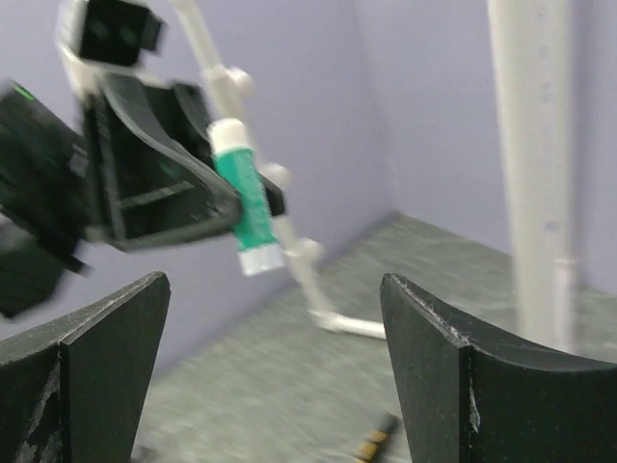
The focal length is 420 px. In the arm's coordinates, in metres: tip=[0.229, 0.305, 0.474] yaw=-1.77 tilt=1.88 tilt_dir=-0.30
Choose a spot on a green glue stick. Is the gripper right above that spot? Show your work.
Green glue stick: pixel (258, 250)
Spot straight below the gripper: below the image
Gap right in the image ≈ -0.013 m
Gap up in the image ≈ 0.042 m
Image right, in the arm's axes = (cos(yaw), sin(yaw)) = (cos(-1.77), sin(-1.77)) = (-0.198, -0.980)
Image up, in the arm's axes = (-sin(yaw), cos(yaw)) = (0.980, -0.198)
Move = gap right · image right + gap up · image up = -0.013 · (-0.198, -0.980) + 0.042 · (0.980, -0.198) = (0.044, 0.004) m
Target = tip + move = (0.229, 0.305) + (0.044, 0.004) = (0.273, 0.309) m
Length of the move = √(0.044² + 0.004²) = 0.044 m
Lined up (within 0.02 m)? 0.044 ≥ 0.02, so no
